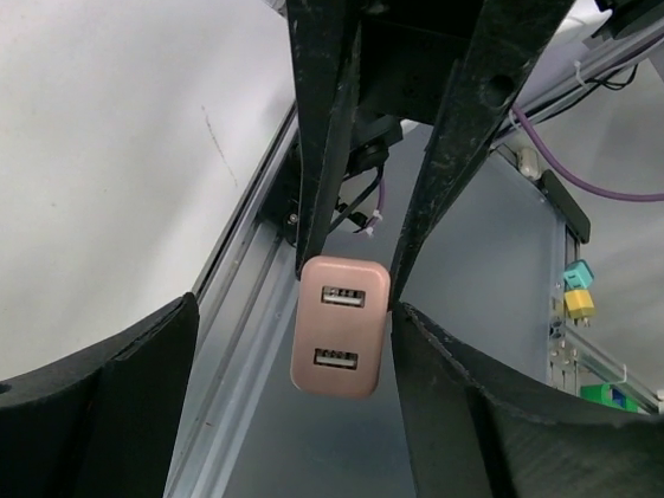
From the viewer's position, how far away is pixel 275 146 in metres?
0.543

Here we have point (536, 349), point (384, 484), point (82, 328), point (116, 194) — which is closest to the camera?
point (82, 328)

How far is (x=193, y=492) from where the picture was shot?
0.366 metres

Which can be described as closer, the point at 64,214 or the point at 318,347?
the point at 318,347

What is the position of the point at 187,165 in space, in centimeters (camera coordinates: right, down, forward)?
(-14.7, -8.6, 46.8)

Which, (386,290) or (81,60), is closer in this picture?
(386,290)

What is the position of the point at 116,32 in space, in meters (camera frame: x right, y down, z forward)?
(-0.224, -0.226, 0.472)

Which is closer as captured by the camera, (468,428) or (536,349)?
(468,428)

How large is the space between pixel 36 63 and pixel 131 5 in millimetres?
136

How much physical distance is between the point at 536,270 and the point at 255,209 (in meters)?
0.506

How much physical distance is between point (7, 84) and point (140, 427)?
0.423 meters

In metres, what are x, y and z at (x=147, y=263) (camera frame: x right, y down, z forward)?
(-0.167, 0.013, 0.411)

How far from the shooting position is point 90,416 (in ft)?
0.245

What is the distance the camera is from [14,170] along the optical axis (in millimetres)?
372

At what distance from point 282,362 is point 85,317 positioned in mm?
182

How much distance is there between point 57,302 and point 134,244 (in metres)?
0.081

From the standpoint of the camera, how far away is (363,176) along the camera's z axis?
569 mm

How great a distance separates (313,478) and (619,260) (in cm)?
91.0

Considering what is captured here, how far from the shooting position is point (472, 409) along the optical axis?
3.03 inches

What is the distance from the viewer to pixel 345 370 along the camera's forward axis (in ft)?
0.431

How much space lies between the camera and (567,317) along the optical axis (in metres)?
0.766

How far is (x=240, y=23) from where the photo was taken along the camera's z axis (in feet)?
1.901

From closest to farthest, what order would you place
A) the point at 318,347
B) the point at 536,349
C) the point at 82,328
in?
the point at 318,347
the point at 82,328
the point at 536,349
